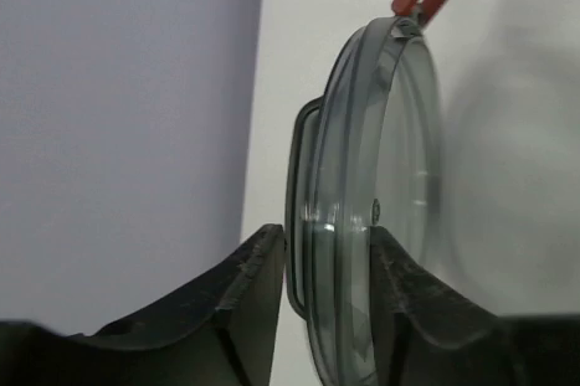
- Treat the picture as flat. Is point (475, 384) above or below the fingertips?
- Below.
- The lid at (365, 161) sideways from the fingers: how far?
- Right by 1.2 centimetres.
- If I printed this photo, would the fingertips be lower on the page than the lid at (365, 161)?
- Yes.
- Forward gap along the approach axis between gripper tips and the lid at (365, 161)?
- 0.8 centimetres.
